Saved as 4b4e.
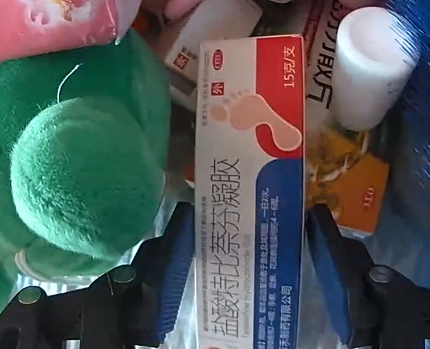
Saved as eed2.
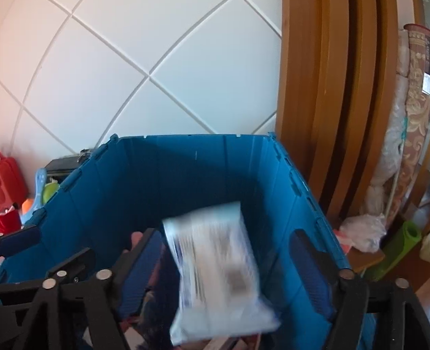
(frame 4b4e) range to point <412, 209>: 122 millimeters
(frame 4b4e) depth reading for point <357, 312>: 63 millimeters
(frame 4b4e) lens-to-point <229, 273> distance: 107 millimeters
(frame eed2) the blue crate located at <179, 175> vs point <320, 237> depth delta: 317 millimeters
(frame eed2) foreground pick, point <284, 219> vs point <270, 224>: point <284, 219>
